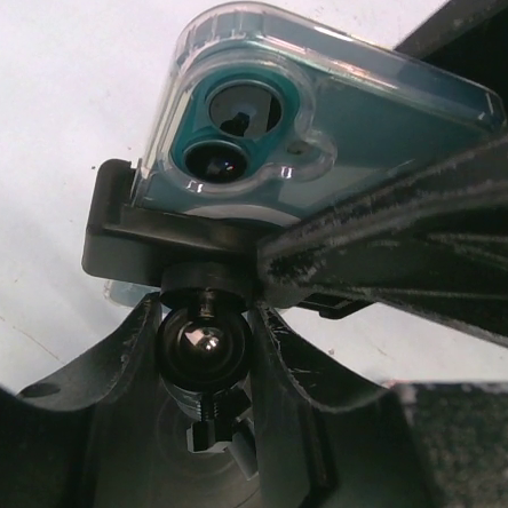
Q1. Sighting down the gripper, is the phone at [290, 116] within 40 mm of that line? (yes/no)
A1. No.

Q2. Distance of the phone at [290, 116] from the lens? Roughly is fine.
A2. About 97 mm.

